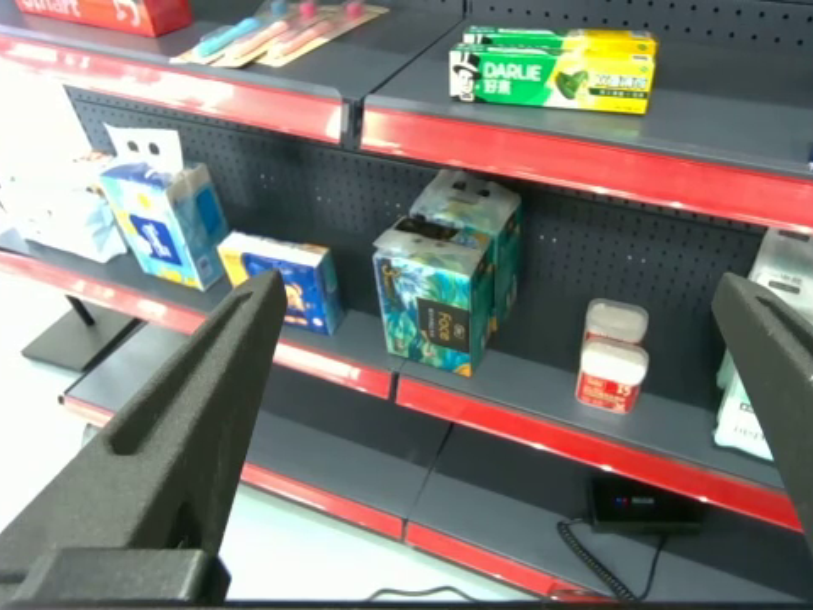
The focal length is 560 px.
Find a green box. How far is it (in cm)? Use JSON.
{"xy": [434, 256], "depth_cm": 67.2}
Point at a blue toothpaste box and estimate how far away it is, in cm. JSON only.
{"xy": [253, 255], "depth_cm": 74.2}
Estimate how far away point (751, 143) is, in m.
0.464
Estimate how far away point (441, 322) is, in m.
0.715
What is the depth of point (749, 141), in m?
0.467
